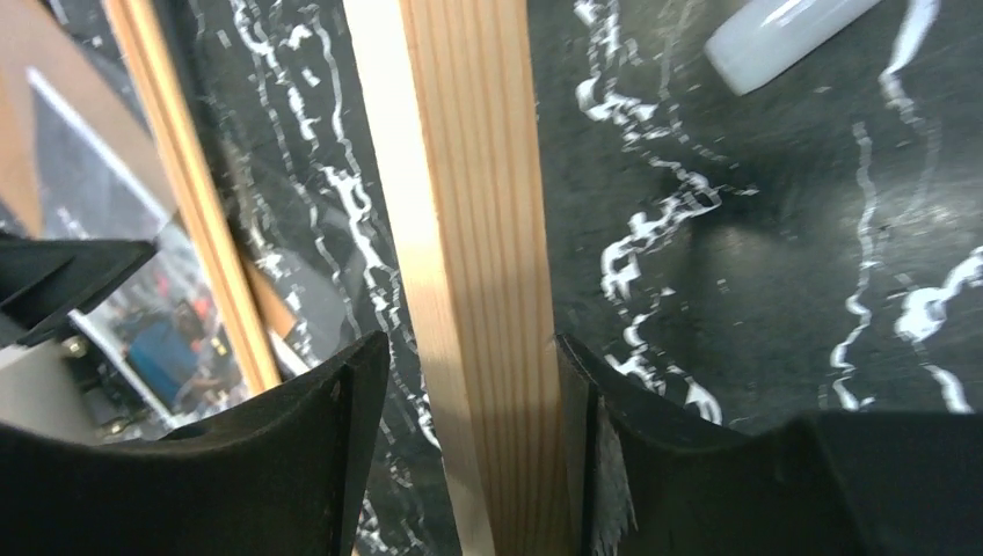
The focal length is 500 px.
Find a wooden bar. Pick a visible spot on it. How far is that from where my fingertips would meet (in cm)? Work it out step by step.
Where the fingertips would meet: at (465, 342), depth ≈ 14.9 cm
Wooden bar: at (165, 116), depth ≈ 30.8 cm
Forward = object depth - fingertip depth = 30.8 - 14.9 = 15.9 cm
Right of the fingertips ≈ -19.5 cm
Down from the fingertips ≈ -12.1 cm
Distance = sqrt(forward^2 + right^2 + down^2) = sqrt(15.9^2 + (-19.5)^2 + (-12.1)^2) = 27.9 cm
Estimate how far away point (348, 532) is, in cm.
10.7
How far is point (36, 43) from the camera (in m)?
0.39
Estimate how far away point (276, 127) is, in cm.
29.6
